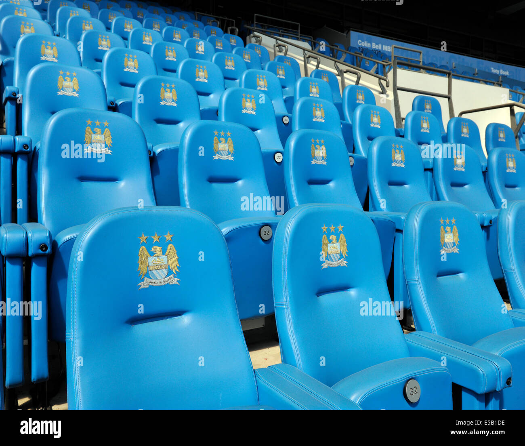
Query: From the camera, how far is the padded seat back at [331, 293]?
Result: 1.83 meters
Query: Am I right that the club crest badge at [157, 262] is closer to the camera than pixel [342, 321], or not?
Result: yes
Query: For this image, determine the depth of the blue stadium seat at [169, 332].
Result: 1.56 meters
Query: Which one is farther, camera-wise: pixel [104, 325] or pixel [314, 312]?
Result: pixel [314, 312]
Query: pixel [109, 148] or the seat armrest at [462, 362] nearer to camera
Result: the seat armrest at [462, 362]
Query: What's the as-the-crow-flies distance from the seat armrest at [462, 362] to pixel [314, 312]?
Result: 0.44 meters
